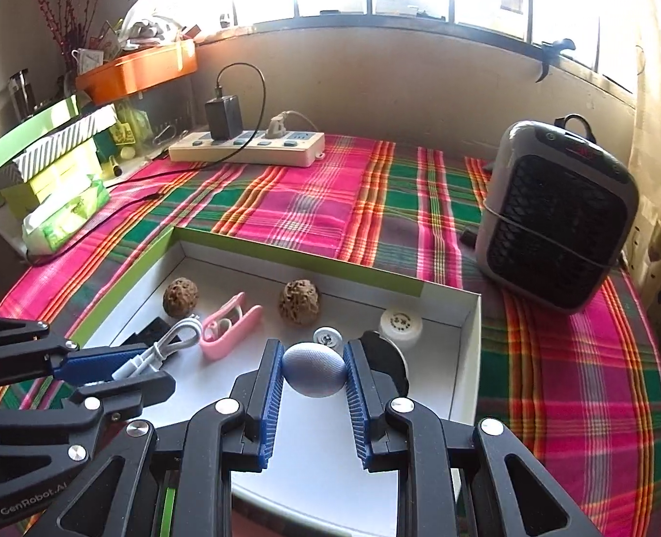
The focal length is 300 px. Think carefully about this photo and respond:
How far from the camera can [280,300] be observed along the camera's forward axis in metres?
0.190

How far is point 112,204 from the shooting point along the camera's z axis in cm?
33.9

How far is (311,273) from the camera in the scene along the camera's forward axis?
0.207 metres

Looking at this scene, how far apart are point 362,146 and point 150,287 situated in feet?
1.182

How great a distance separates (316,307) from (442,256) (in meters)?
0.130

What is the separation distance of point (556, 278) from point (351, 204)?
0.213 meters

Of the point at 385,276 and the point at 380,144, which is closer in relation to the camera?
the point at 385,276

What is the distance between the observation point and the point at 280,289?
0.720 feet

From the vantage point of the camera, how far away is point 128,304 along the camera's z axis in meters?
0.193

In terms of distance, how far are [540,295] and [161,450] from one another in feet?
0.818

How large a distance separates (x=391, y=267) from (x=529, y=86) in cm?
42.9

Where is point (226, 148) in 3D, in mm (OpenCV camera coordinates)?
(-149, -176, 392)

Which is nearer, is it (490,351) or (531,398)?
(531,398)

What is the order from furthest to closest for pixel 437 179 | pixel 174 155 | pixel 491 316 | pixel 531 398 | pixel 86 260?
pixel 174 155 > pixel 437 179 > pixel 86 260 > pixel 491 316 > pixel 531 398

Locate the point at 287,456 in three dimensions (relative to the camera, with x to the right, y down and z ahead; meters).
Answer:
(-0.021, 0.100, 0.136)

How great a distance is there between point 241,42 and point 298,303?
1.866ft

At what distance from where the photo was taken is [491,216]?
196 mm

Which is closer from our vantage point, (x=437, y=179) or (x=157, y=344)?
(x=157, y=344)

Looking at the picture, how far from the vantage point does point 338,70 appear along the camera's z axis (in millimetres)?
454

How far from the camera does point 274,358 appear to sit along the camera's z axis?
0.103 meters

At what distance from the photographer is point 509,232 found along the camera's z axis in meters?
0.188

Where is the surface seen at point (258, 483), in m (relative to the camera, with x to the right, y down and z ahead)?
(-0.035, 0.113, 0.124)

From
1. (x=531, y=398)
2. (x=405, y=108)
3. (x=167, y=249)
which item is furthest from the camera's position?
(x=405, y=108)
